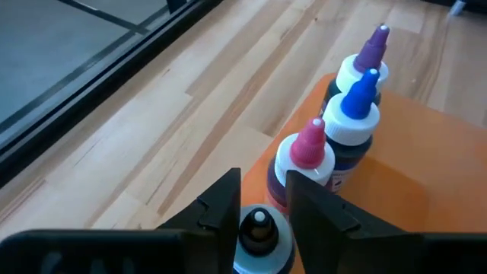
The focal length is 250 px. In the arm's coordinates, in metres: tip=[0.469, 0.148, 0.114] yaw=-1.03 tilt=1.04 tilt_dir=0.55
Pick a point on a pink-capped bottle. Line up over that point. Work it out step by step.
Pink-capped bottle: at (304, 163)
Going straight down, the gripper lands at: (260, 247)
Offset right in the picture ≈ 0.016 m
Offset up in the picture ≈ 0.005 m
Picture right, in the arm's axes = (cos(yaw), sin(yaw)) = (cos(-1.03), sin(-1.03)) = (0.515, -0.857)
Picture up, in the arm's axes = (-sin(yaw), cos(yaw)) = (0.857, 0.515)
Move = offset right × picture right + offset up × picture up = 0.016 × (0.515, -0.857) + 0.005 × (0.857, 0.515) = (0.013, -0.011) m
Goal = tip + move = (0.469, 0.148) + (0.013, -0.011) = (0.482, 0.137) m
Length of the move = √(0.013² + (-0.011)²) = 0.017 m
Lined up already (within 0.02 m)? 0.017 < 0.02, so yes
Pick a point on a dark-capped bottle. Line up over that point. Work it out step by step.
Dark-capped bottle: at (260, 231)
Going straight down, the gripper lands at: (260, 247)
Offset right in the picture ≈ -0.004 m
Offset up in the picture ≈ -0.024 m, after correcting for the viewing angle (in raw pixels, the point is above the landing spot)
Picture right, in the arm's axes = (cos(yaw), sin(yaw)) = (cos(-1.03), sin(-1.03)) = (0.515, -0.857)
Picture up, in the arm's axes = (-sin(yaw), cos(yaw)) = (0.857, 0.515)
Move = offset right × picture right + offset up × picture up = -0.004 × (0.515, -0.857) + (-0.024) × (0.857, 0.515) = (-0.023, -0.009) m
Goal = tip + move = (0.469, 0.148) + (-0.023, -0.009) = (0.446, 0.139) m
Length of the move = √((-0.023)² + (-0.009)²) = 0.025 m
Lined up already (within 0.02 m)? 0.025 ≥ 0.02, so no
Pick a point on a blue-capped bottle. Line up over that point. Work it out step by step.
Blue-capped bottle: at (354, 122)
Going straight down, the gripper lands at: (260, 247)
Offset right in the picture ≈ 0.044 m
Offset up in the picture ≈ 0.029 m
Picture right, in the arm's axes = (cos(yaw), sin(yaw)) = (cos(-1.03), sin(-1.03)) = (0.515, -0.857)
Picture up, in the arm's axes = (-sin(yaw), cos(yaw)) = (0.857, 0.515)
Move = offset right × picture right + offset up × picture up = 0.044 × (0.515, -0.857) + 0.029 × (0.857, 0.515) = (0.048, -0.023) m
Goal = tip + move = (0.469, 0.148) + (0.048, -0.023) = (0.517, 0.125) m
Length of the move = √(0.048² + (-0.023)²) = 0.053 m
Lined up already (within 0.02 m)? 0.053 ≥ 0.02, so no
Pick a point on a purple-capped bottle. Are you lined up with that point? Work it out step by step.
Purple-capped bottle: at (372, 53)
Going straight down, the gripper lands at: (260, 247)
Offset right in the picture ≈ 0.061 m
Offset up in the picture ≈ 0.068 m
Picture right, in the arm's axes = (cos(yaw), sin(yaw)) = (cos(-1.03), sin(-1.03)) = (0.515, -0.857)
Picture up, in the arm's axes = (-sin(yaw), cos(yaw)) = (0.857, 0.515)
Move = offset right × picture right + offset up × picture up = 0.061 × (0.515, -0.857) + 0.068 × (0.857, 0.515) = (0.090, -0.017) m
Goal = tip + move = (0.469, 0.148) + (0.090, -0.017) = (0.559, 0.131) m
Length of the move = √(0.090² + (-0.017)²) = 0.092 m
Lined up (within 0.02 m)? 0.092 ≥ 0.02, so no
